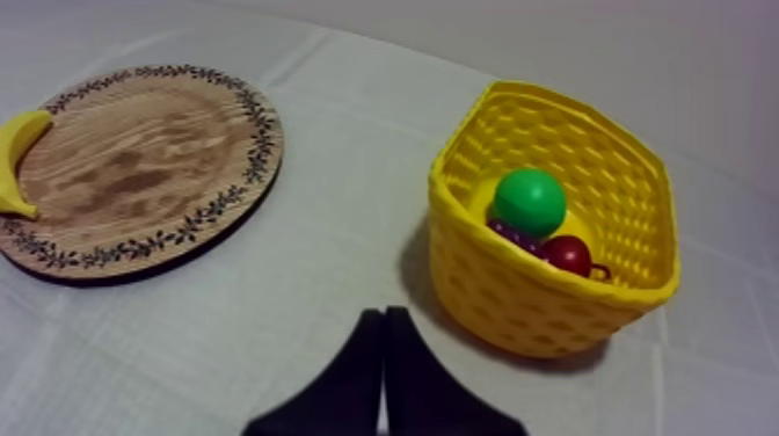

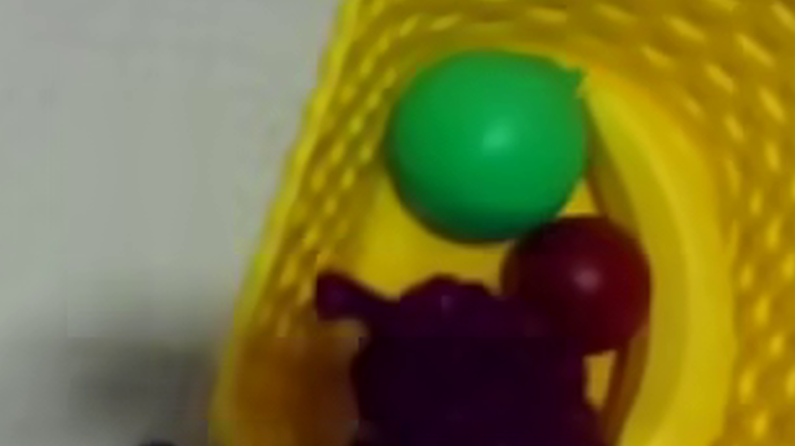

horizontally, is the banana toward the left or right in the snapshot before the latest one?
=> Left
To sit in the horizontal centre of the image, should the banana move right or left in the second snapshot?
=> Left
